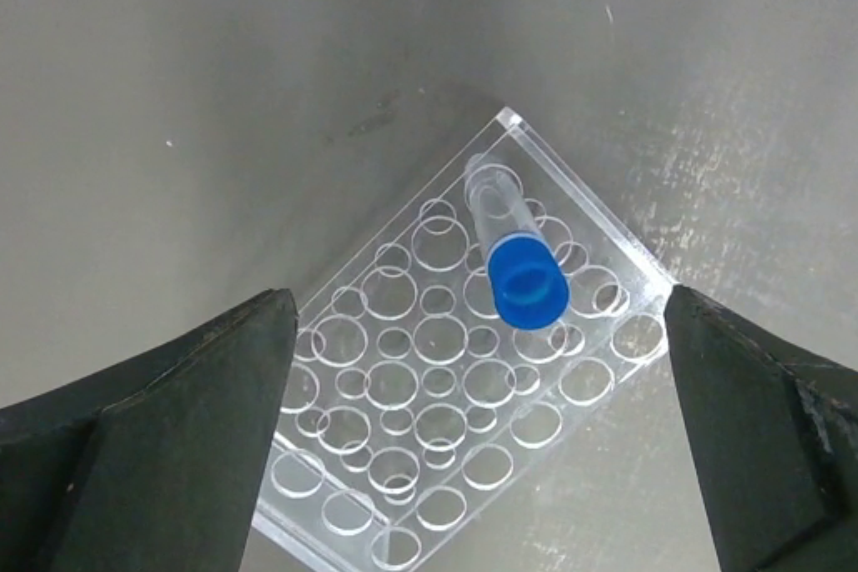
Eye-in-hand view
What distance separates the small vial from the camera? Reply in plain English.
It's 0.111 m away.
how much to nudge the hand left or right for the small vial
Reply in plain English.
0.009 m to the right to line up with the small vial.
